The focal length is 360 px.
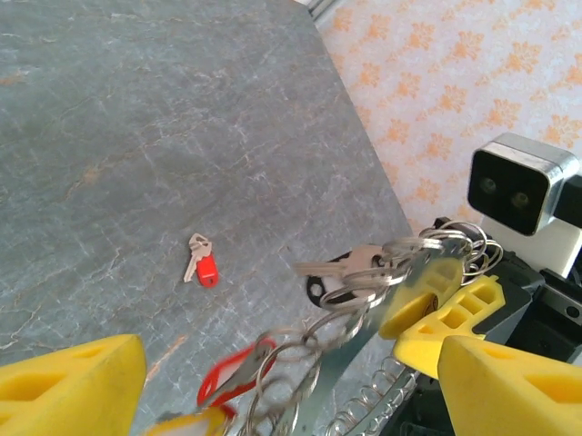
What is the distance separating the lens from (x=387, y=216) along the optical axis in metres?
0.672

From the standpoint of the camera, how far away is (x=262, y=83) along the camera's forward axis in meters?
0.553

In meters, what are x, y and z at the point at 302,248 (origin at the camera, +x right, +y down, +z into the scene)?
(0.021, 0.039, 0.475)

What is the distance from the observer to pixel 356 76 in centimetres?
80.7

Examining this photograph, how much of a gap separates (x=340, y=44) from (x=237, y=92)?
0.427 m

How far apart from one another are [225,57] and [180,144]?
0.190m

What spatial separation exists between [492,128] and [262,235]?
50.6 cm

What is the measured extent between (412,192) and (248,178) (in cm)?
45.6

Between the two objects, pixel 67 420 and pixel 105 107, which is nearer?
pixel 67 420

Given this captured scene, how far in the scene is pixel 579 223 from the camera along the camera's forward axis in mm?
175

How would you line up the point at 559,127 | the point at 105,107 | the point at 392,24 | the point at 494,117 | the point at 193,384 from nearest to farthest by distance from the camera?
1. the point at 193,384
2. the point at 105,107
3. the point at 559,127
4. the point at 494,117
5. the point at 392,24

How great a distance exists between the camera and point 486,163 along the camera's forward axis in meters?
0.188

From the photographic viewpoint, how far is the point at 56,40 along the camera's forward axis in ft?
1.124

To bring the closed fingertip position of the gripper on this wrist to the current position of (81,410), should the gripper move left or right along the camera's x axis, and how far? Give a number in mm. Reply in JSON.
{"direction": "left", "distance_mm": 41}

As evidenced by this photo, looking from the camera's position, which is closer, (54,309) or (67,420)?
(67,420)

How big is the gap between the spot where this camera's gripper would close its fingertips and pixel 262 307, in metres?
0.309

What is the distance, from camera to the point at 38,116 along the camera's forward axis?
30.6 cm

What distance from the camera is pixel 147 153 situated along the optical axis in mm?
367

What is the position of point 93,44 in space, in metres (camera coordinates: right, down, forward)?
(-0.202, -0.183, 0.370)

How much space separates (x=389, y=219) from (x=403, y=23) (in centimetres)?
40.5

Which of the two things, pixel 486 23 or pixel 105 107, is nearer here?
pixel 105 107

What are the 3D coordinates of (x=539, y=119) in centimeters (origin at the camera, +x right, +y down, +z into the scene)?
(43.8, -17.2, 61.3)

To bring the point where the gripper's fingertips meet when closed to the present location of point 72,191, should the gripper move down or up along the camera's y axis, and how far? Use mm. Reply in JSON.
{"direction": "up", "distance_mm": 58}

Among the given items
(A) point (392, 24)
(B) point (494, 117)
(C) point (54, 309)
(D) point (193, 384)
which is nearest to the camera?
(C) point (54, 309)

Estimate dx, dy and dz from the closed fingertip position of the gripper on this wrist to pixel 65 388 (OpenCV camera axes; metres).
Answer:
(-0.042, -0.004, -0.029)

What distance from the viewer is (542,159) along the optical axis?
0.172 meters

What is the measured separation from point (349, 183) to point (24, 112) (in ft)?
1.513
